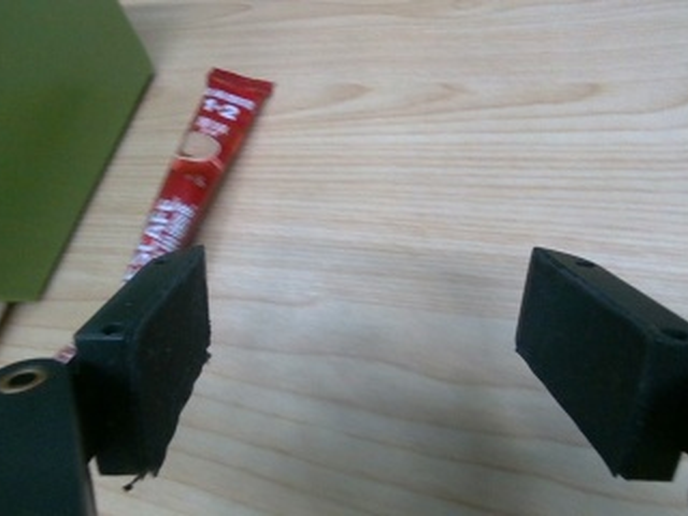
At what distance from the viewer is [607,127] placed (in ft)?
0.534

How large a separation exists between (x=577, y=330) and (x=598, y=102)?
0.394 ft

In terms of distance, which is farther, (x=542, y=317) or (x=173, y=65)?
(x=173, y=65)

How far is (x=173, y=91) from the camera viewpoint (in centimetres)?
20.5

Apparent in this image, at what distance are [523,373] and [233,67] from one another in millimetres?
173

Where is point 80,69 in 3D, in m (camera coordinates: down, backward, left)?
(-0.069, -0.165, 0.097)

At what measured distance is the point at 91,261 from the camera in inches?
6.35

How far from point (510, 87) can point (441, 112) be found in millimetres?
28

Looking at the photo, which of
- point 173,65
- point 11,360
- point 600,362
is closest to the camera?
point 600,362

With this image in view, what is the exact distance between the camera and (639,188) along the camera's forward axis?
5.87 inches

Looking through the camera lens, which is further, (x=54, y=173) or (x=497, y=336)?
(x=54, y=173)

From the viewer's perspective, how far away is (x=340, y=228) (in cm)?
15.5

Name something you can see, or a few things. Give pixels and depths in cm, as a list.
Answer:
- single red packet (190,179): 15.5 cm

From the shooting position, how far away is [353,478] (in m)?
0.116

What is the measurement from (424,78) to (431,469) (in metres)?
0.143

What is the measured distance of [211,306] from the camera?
0.480ft

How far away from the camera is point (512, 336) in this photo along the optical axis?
0.427 feet

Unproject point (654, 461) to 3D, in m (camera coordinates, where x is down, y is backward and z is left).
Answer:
(0.030, -0.071, -0.046)
